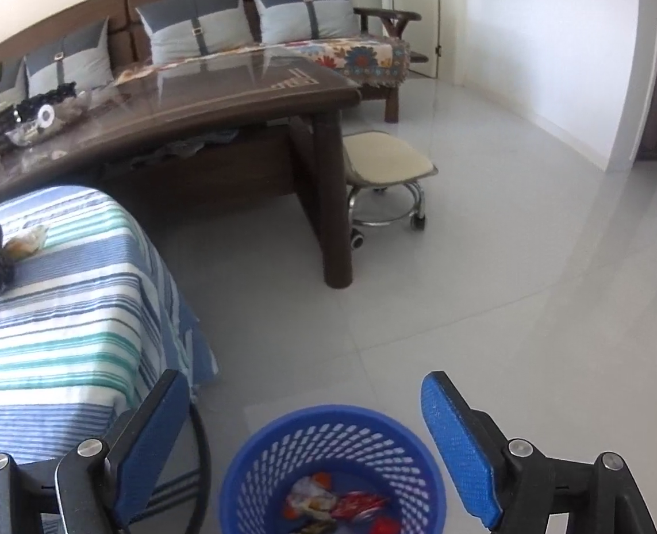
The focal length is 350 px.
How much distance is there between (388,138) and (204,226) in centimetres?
64.4

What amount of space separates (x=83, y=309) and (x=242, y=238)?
2.588ft

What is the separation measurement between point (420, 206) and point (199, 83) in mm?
682

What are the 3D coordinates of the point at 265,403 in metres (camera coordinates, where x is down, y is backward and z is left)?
(0.274, -0.670, 0.125)

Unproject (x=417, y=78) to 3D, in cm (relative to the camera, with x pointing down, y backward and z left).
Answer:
(-151.0, -250.7, -73.1)

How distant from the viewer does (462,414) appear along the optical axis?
0.284ft

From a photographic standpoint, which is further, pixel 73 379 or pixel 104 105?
pixel 104 105

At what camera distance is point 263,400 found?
2.205 ft

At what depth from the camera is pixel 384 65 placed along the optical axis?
1.468 metres

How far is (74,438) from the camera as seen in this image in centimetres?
17.7

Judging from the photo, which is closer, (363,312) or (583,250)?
(363,312)

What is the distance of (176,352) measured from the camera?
414 mm

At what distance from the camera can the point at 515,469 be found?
65 millimetres

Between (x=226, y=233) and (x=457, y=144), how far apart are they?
1.147 meters

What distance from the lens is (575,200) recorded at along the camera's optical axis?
1.218m

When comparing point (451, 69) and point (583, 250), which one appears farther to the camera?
point (451, 69)

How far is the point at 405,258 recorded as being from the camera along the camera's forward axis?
969mm

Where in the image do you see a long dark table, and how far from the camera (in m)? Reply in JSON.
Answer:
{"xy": [214, 102], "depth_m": 0.570}

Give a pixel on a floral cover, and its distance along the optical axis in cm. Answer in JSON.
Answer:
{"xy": [363, 53], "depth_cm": 141.6}
